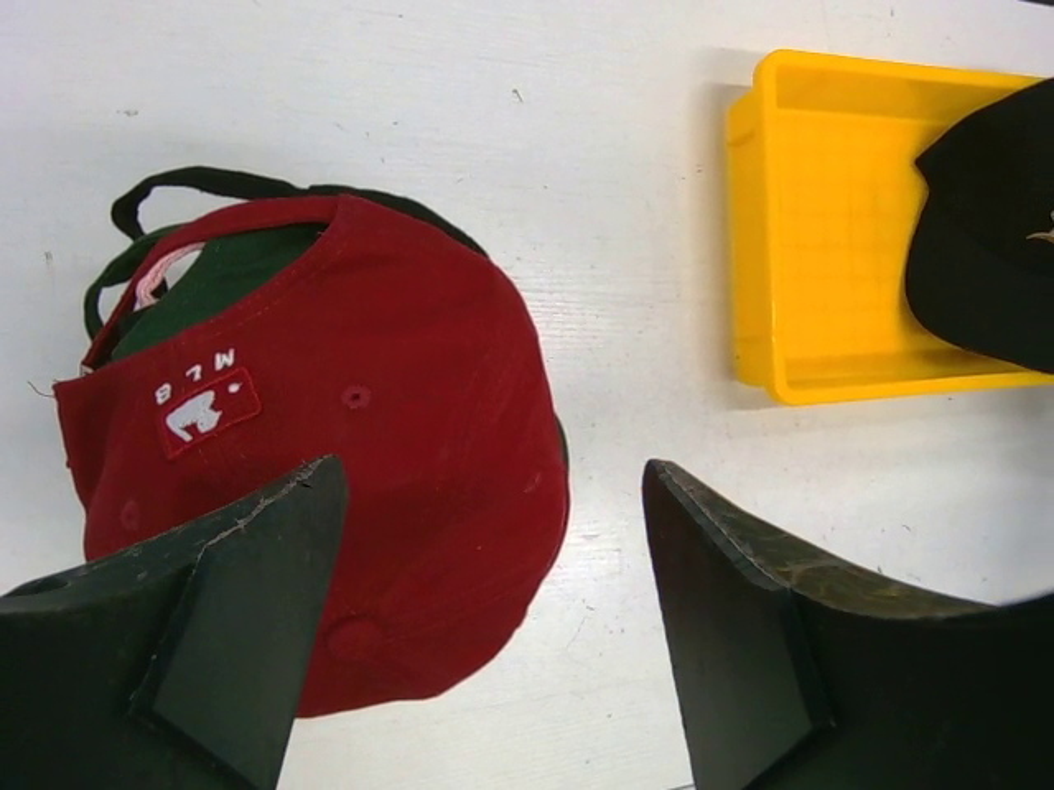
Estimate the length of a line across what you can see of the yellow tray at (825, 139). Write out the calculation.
Real span ≈ 24.6 cm
Edge pixels: (875, 62), (896, 395)
Apparent span = √((896 - 875)² + (395 - 62)²) = 334 px
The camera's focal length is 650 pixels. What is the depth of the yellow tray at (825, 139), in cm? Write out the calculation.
Depth = focal length × real span / apparent span = 650 × 24.6 / 334 = 47.9 cm
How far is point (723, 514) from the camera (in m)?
0.106
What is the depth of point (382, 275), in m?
0.218
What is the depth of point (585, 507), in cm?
48.2
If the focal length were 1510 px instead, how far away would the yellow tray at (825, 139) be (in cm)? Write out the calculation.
Depth = focal length × real span / apparent span = 1510 × 24.6 / 334 = 111.2 cm
